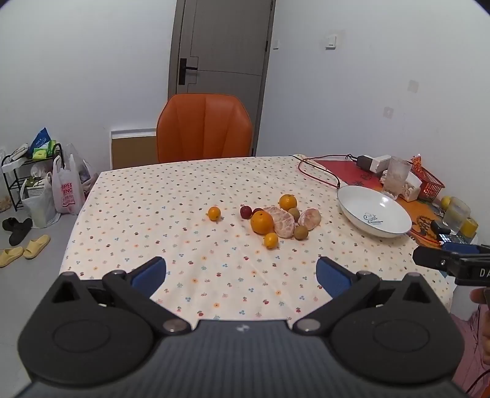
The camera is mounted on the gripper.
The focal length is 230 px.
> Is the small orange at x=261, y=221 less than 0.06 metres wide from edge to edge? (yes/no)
Yes.
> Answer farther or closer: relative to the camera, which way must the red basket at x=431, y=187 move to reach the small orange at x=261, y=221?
Closer.
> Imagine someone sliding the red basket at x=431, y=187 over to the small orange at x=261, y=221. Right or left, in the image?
Left.
